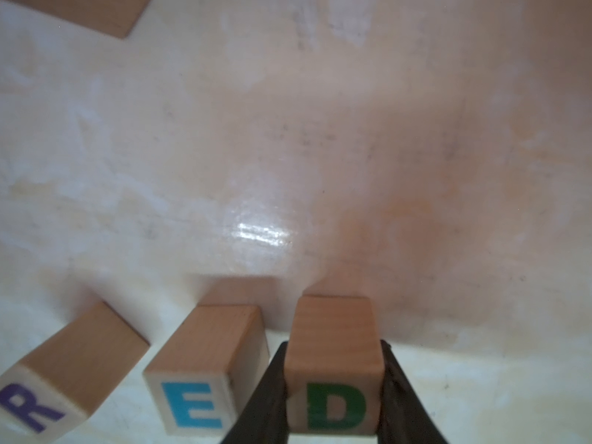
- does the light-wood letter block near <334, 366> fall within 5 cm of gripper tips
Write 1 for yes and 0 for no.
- 1
